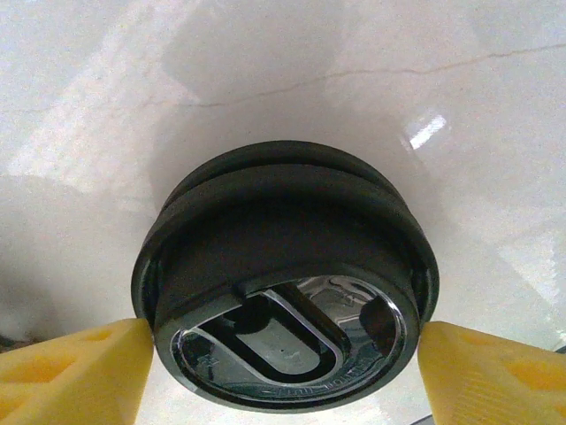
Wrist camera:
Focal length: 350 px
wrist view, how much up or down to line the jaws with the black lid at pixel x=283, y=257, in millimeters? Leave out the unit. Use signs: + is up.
32
